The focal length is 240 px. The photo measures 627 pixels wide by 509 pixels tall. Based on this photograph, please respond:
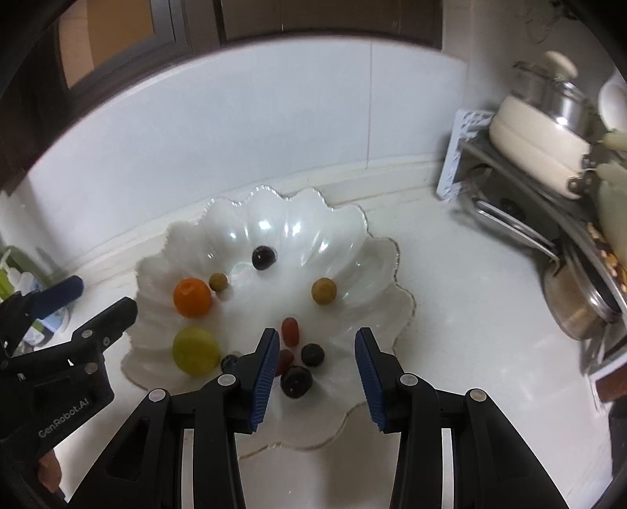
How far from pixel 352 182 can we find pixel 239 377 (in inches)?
12.90

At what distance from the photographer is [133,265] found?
1.031 feet

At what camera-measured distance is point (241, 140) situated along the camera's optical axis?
0.259m

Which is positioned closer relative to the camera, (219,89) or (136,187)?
(219,89)

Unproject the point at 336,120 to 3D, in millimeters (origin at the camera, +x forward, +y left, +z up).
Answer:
(276, -26, 197)

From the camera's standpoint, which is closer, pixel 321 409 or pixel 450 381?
pixel 321 409

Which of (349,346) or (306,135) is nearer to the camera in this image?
(349,346)

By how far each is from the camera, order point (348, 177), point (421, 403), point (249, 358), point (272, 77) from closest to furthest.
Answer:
point (421, 403), point (249, 358), point (272, 77), point (348, 177)

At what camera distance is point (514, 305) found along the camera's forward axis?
24.0 centimetres

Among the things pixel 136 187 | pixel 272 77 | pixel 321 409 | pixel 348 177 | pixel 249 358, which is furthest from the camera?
pixel 348 177

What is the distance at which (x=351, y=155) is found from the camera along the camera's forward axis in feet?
1.066

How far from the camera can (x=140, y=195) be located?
0.838ft

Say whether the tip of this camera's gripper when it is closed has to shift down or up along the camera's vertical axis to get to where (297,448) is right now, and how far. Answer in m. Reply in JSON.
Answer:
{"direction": "down", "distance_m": 0.081}

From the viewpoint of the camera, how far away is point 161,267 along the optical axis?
244 millimetres

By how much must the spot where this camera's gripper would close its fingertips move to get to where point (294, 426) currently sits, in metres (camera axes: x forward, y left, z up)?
(0.026, 0.018, -0.083)

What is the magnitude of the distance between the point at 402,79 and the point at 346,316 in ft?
1.052

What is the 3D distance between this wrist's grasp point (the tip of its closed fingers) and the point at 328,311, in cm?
12.0

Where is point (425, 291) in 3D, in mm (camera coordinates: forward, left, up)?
(267, -129, -26)

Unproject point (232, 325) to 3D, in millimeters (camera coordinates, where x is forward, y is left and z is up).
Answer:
(248, 91, -61)

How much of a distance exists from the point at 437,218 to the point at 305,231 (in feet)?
0.708

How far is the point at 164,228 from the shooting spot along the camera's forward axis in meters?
0.302

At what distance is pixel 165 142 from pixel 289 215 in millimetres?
186

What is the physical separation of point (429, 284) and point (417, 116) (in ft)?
0.840

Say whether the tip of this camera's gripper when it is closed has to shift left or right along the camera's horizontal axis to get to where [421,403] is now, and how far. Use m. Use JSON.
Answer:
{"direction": "right", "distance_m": 0.032}

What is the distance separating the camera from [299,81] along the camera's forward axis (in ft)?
0.722

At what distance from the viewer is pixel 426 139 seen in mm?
332
